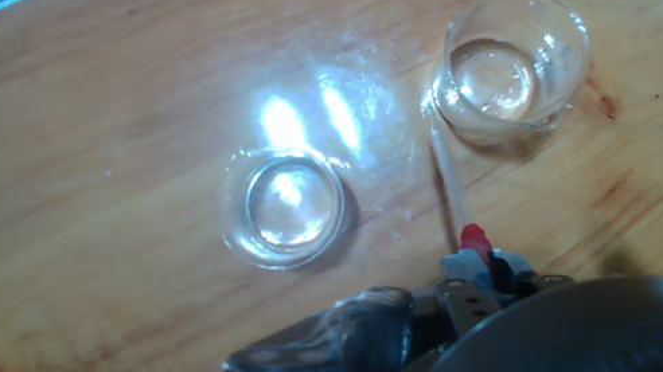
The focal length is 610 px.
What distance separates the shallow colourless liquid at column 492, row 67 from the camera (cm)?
43.2 centimeters
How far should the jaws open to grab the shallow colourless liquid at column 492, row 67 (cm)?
5.7 centimeters
